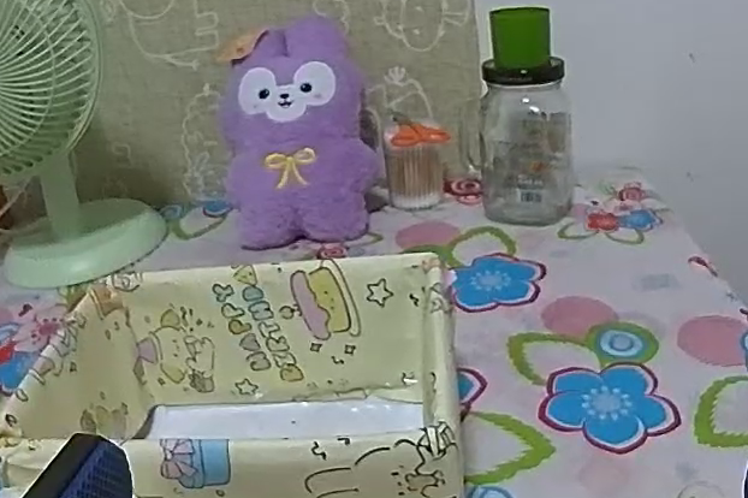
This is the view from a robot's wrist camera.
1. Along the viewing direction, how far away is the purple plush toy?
632 millimeters.
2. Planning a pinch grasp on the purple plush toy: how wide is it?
125 millimeters.
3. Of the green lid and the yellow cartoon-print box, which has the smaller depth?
The yellow cartoon-print box.
